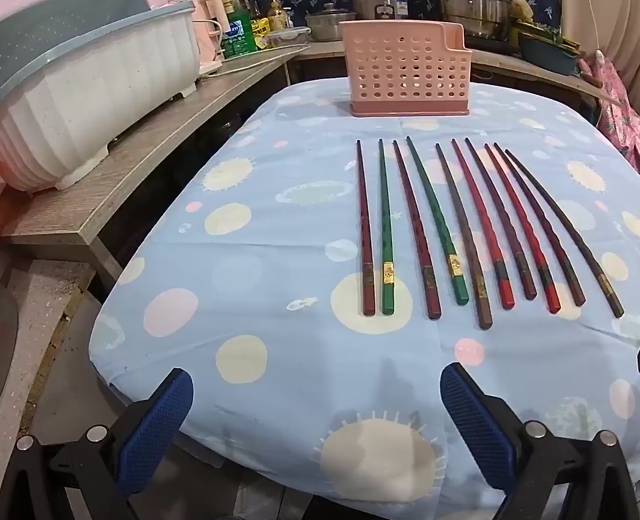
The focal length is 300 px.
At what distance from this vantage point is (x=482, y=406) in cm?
7.6

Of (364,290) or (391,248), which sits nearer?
(364,290)

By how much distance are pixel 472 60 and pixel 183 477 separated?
1.195 meters

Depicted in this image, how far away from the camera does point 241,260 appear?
23.9 cm

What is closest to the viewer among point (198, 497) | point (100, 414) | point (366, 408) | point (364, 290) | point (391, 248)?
point (366, 408)

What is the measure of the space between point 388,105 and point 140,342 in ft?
1.374

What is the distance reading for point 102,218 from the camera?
229mm

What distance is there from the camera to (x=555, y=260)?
7.53 inches

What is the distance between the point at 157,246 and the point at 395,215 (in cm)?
22.7

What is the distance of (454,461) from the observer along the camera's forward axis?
0.119 meters

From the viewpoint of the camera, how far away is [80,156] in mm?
278

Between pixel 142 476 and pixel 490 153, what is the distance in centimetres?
39.6

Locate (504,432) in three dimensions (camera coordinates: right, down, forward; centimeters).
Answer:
(5.1, 4.6, 6.2)

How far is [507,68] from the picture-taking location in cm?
60.6

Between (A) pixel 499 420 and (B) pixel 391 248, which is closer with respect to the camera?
(A) pixel 499 420

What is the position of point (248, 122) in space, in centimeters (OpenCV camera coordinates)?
(-11.9, -23.3, 46.6)

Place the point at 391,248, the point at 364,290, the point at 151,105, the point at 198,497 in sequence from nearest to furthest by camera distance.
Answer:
the point at 364,290, the point at 391,248, the point at 151,105, the point at 198,497

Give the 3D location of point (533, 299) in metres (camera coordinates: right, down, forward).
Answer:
(0.151, 0.025, 0.173)

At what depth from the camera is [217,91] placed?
0.431m

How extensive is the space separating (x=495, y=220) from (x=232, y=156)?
32.0cm

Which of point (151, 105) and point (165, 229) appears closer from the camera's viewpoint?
point (165, 229)

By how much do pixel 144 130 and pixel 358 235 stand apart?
0.359 meters

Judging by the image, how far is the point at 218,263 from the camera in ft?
0.789
